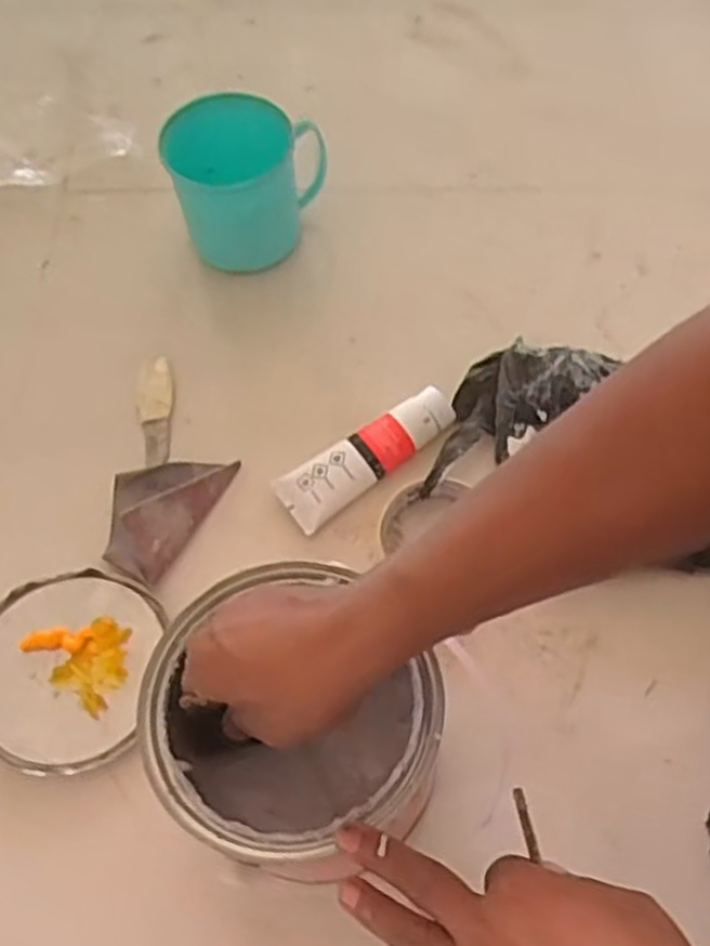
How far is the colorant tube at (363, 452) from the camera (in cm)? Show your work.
Edges: (288, 512), (446, 397)
True size across the line of sight ≈ 14.8 cm
Size in the image = sqrt((446 - 288)^2 + (512 - 397)^2) = 195 px
Focal length ≈ 850 px
Distance from the camera = focal length * true size / size in the image = 850 * 14.8 / 195 = 64.5 cm
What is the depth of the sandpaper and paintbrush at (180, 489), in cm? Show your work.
Edges: (168, 362), (113, 571)
True size across the line of sight ≈ 16.5 cm
Size in the image = sqrt((168 - 113)^2 + (571 - 362)^2) = 216 px
Distance from the camera = focal length * true size / size in the image = 850 * 16.5 / 216 = 64.9 cm
